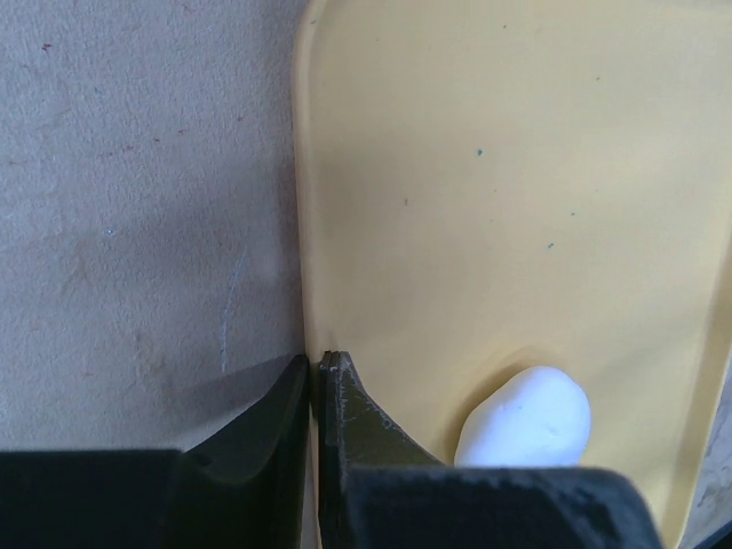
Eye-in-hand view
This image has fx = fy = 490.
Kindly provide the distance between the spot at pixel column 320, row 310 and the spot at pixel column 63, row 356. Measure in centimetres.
6.9
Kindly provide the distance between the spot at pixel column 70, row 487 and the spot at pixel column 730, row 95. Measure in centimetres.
26.0
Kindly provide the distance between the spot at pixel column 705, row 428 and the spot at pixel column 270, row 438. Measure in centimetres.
28.8
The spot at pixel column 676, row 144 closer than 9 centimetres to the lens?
No.
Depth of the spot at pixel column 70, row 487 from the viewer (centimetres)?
3.2
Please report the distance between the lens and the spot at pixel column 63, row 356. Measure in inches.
4.7
